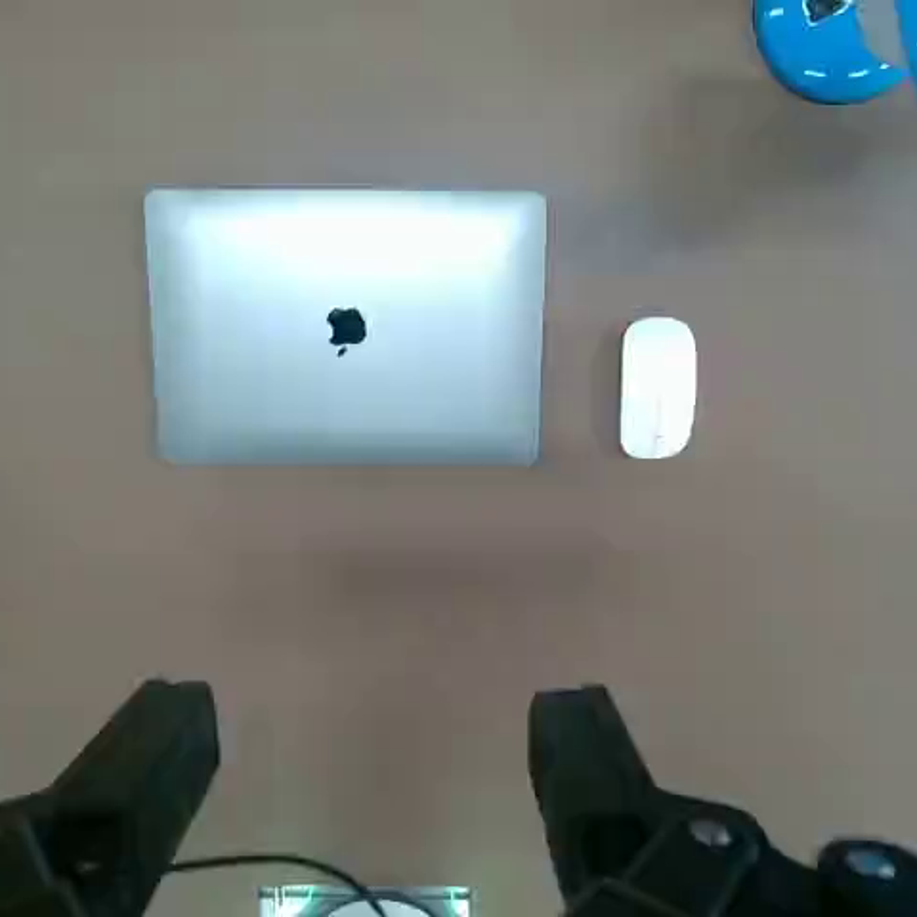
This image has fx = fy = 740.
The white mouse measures 2.4 inches across.
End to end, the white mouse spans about 4.3 inches.
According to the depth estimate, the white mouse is 22.7 inches from the camera.
